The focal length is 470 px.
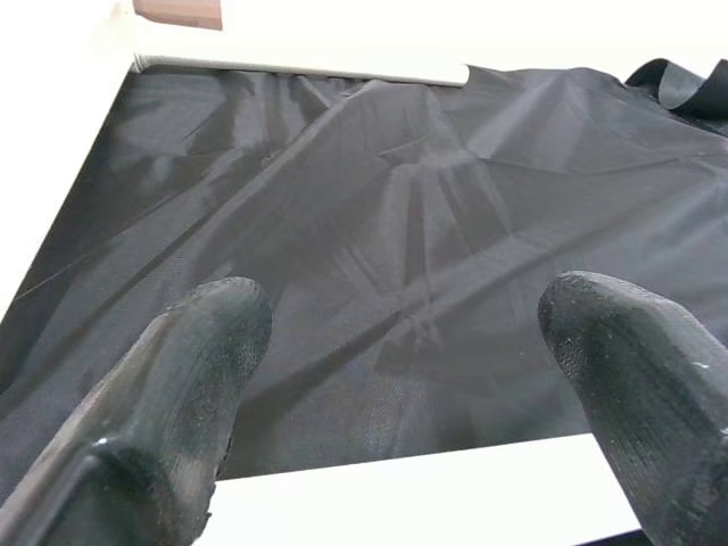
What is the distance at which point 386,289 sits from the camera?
261mm

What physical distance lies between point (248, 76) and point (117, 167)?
224 mm

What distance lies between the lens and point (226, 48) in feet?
1.612

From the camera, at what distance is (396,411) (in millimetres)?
200

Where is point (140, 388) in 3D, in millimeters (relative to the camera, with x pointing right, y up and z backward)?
(-30, -15, -60)

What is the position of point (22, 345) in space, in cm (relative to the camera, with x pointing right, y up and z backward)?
(-15.4, -3.2, -20.3)

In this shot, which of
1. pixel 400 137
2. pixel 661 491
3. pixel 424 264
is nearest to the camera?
pixel 661 491

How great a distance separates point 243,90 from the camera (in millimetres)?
467

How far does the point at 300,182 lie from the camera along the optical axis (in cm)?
33.9

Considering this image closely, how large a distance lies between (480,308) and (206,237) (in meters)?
0.166

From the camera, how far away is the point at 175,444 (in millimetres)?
60

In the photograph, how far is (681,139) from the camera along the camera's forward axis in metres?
0.513

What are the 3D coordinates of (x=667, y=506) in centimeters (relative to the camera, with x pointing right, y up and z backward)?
(4.2, -3.3, -6.4)

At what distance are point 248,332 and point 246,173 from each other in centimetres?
27.7

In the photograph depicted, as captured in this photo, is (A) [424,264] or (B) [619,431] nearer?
(B) [619,431]

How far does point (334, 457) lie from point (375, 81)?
45.8 centimetres

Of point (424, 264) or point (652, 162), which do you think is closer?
point (424, 264)

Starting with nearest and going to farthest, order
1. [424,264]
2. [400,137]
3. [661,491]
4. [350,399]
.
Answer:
[661,491]
[350,399]
[424,264]
[400,137]

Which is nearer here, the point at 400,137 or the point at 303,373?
the point at 303,373

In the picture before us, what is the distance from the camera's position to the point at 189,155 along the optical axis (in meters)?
0.356

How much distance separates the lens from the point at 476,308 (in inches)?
10.11

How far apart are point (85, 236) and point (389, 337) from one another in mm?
187

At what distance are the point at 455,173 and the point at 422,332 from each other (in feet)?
0.627
